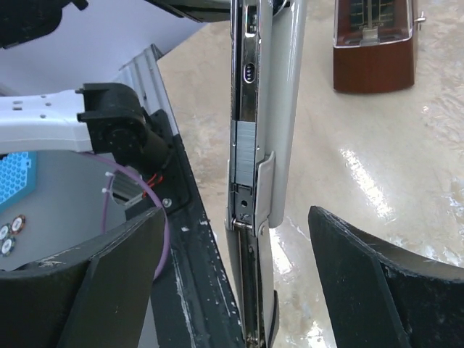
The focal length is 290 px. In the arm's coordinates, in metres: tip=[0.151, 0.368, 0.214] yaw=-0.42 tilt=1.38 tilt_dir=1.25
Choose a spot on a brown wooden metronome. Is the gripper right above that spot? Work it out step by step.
Brown wooden metronome: pixel (375, 30)
Where the gripper would land: (249, 223)
Gap right in the image ≈ 0.110 m
Gap up in the image ≈ 0.220 m
Image right, in the arm's axes = (cos(yaw), sin(yaw)) = (cos(-0.42), sin(-0.42)) = (0.913, -0.408)
Image up, in the arm's axes = (-sin(yaw), cos(yaw)) = (0.408, 0.913)
Move = gap right × image right + gap up × image up = 0.110 × (0.913, -0.408) + 0.220 × (0.408, 0.913) = (0.190, 0.156) m
New position = tip + move = (0.151, 0.368) + (0.190, 0.156) = (0.341, 0.524) m
Distance to move = √(0.190² + 0.156²) = 0.246 m
Lined up (within 0.02 m)? 0.246 ≥ 0.02, so no
